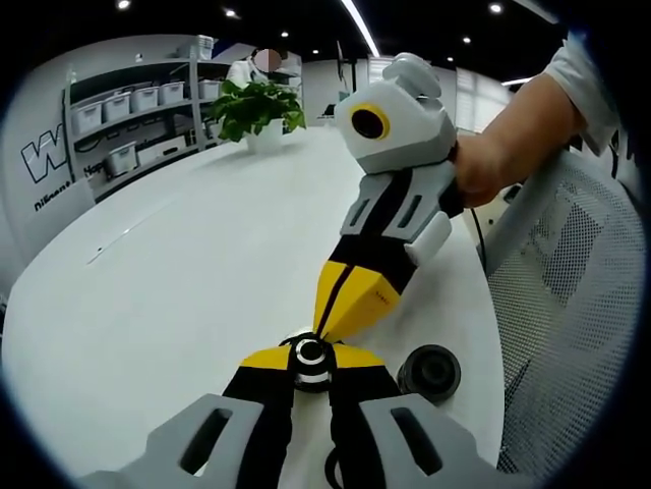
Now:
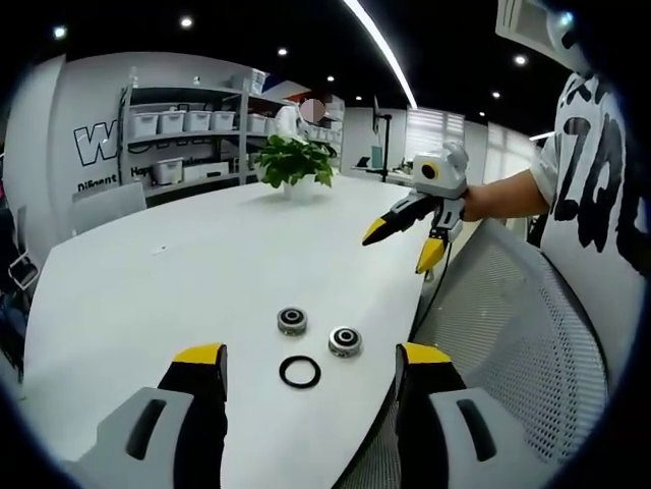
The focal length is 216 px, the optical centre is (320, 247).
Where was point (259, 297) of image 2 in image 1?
[233, 310]
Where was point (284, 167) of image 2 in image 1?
[244, 115]
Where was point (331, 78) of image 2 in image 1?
[285, 34]
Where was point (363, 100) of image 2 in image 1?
[321, 53]
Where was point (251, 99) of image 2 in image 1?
[200, 65]
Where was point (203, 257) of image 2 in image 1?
[145, 250]
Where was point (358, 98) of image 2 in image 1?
[315, 51]
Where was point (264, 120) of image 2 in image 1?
[217, 85]
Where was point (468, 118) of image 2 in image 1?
[435, 64]
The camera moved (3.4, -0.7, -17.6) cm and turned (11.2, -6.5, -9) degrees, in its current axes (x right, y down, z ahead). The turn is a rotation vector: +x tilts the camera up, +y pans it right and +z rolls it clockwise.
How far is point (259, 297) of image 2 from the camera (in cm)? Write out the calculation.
Match in image 1: (233, 310)
Lens distortion: too large to triangulate
Depth ~ 34.1 cm
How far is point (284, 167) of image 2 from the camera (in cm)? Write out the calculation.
Match in image 1: (244, 115)
Lens distortion: too large to triangulate
Depth ~ 87.9 cm
